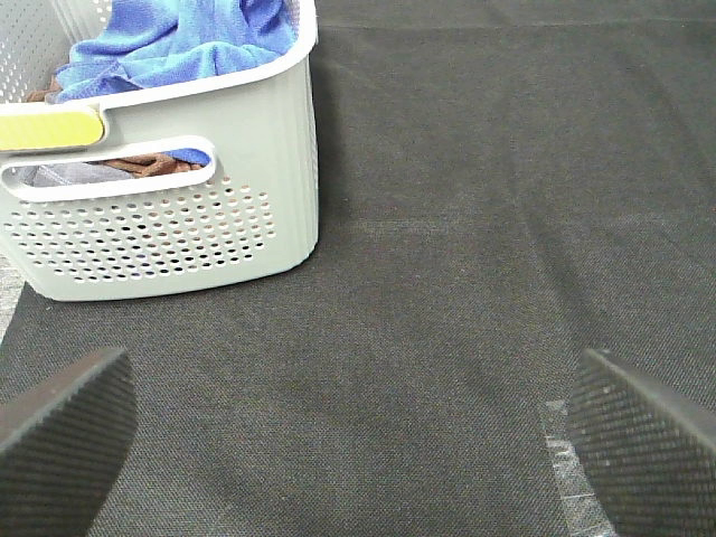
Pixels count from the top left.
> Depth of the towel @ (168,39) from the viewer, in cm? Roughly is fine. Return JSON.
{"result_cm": 54}
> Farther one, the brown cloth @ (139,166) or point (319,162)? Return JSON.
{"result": "point (319,162)"}
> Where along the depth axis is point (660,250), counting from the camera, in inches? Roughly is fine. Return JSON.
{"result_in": 18}
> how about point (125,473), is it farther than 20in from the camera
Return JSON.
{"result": false}
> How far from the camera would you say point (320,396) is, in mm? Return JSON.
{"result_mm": 383}
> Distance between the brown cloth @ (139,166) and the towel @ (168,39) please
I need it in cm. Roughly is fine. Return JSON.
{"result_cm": 15}
